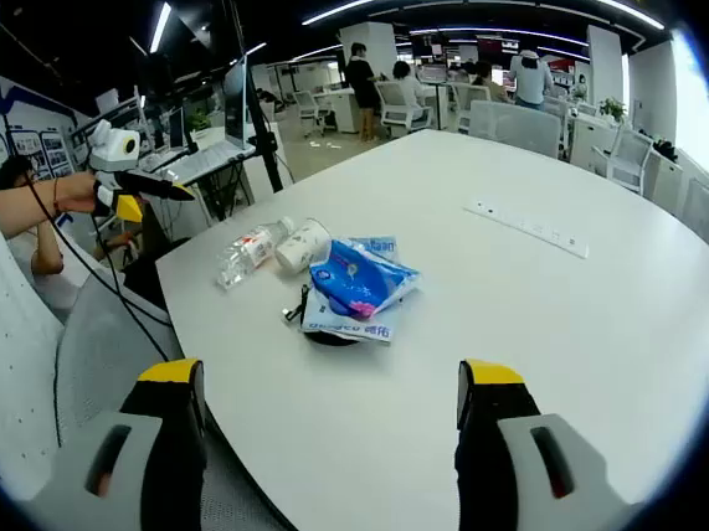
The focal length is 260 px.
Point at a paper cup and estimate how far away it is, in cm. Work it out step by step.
Position in the image: (309, 241)
Opposite edges: (291, 236), (312, 257)
Size in pixels = √((312 − 291)² + (257 − 236)²) = 30 px
Actual size ≈ 4.7 cm
Distance = focal length × actual size / size in pixels = 260 × 4.7 / 30 = 40.7 cm
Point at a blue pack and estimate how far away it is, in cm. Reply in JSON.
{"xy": [359, 282], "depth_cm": 34.2}
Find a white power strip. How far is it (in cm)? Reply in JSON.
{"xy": [492, 211], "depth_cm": 46.9}
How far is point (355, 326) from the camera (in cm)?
27.6
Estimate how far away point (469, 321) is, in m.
0.29
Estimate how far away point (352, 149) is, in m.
3.53
